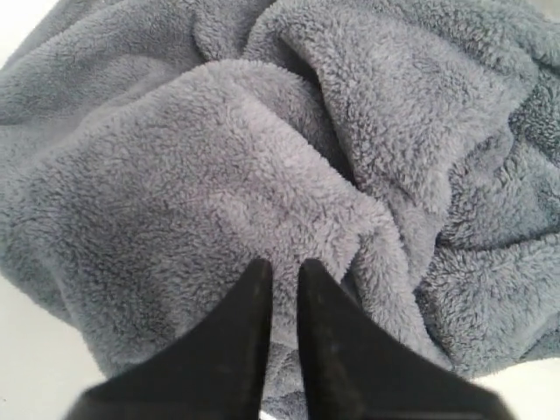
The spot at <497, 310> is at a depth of 16.9 centimetres.
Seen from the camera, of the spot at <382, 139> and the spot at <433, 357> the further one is the spot at <382, 139>.
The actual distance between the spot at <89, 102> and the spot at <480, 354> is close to 23.0 centimetres.
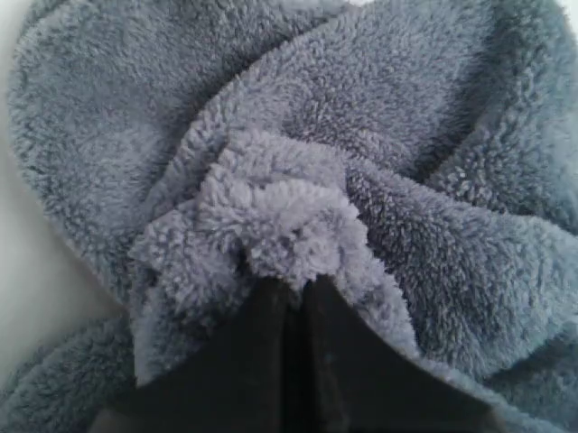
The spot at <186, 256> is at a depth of 10.9 centimetres.
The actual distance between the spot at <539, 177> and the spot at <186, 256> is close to 11.1 centimetres.
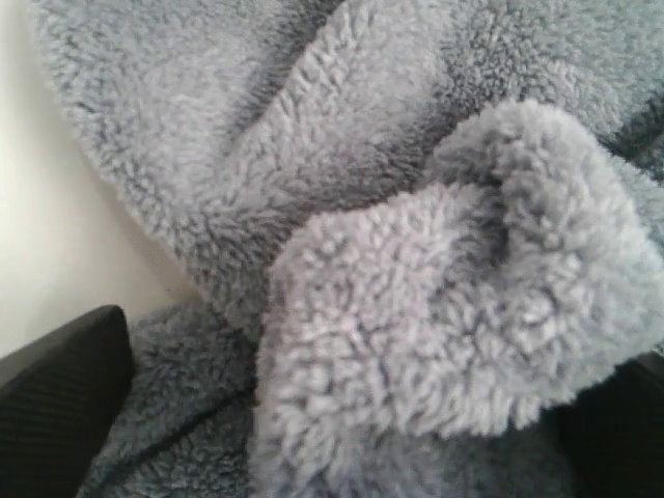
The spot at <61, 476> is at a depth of 9.5 centimetres.
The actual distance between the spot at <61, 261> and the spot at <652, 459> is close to 14.0 centimetres.
